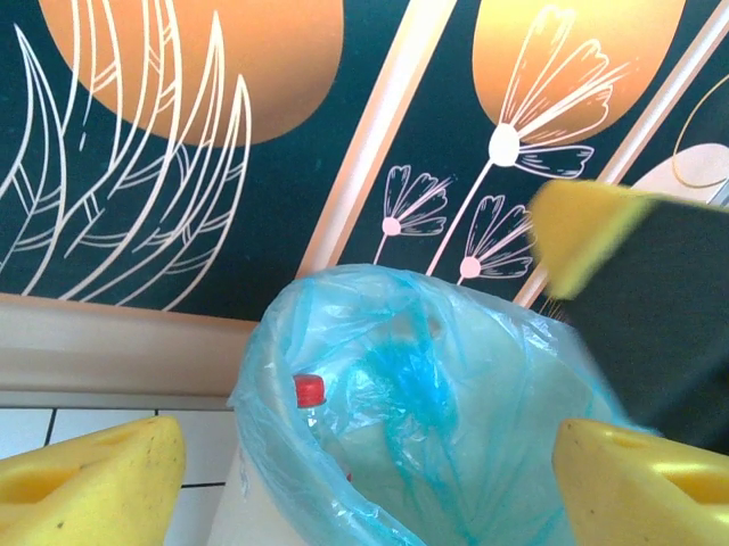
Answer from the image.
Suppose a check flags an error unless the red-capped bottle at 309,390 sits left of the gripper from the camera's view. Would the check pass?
yes
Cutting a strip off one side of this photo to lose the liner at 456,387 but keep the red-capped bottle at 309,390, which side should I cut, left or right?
right
